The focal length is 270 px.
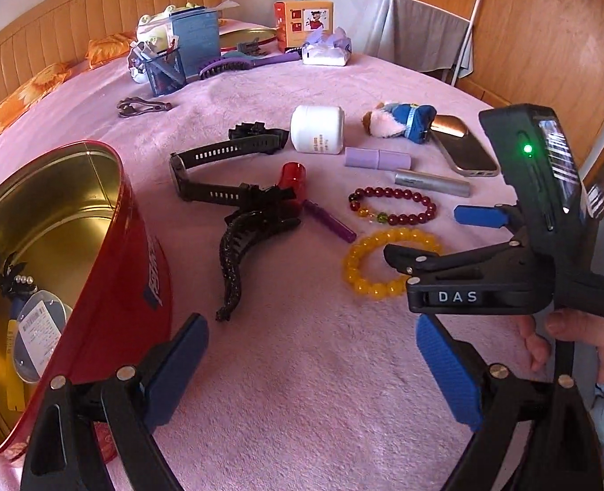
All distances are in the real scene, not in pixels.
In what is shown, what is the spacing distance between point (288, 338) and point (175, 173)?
7.05 inches

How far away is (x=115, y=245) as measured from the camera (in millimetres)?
109

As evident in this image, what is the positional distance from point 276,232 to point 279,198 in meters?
0.027

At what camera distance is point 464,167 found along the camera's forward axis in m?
0.286

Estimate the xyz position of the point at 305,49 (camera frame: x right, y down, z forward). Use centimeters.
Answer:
(0.4, -43.7, 49.3)

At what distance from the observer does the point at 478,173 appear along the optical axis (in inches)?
11.17

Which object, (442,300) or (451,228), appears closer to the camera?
(442,300)

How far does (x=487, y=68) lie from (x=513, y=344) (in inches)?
67.56

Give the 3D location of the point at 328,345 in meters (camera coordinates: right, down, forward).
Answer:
(0.016, 0.060, 0.157)

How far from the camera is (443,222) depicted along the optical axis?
0.231 metres

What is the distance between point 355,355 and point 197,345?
94 millimetres

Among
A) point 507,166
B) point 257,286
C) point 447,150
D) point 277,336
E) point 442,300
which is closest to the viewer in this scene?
point 507,166

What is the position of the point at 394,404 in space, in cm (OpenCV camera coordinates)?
(5.1, 9.0, 12.8)

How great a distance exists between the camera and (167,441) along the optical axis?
0.111 meters

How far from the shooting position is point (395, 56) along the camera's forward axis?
2.936 feet

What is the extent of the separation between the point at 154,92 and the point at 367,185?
0.516 m

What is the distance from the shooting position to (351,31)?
2.966 ft

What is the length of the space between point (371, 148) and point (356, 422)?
0.290 m

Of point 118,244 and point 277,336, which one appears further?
point 277,336

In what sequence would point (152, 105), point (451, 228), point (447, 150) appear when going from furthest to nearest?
point (152, 105) > point (447, 150) > point (451, 228)

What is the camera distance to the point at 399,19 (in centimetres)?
76.1

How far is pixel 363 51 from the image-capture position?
0.892 metres

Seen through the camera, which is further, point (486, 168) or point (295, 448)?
point (486, 168)
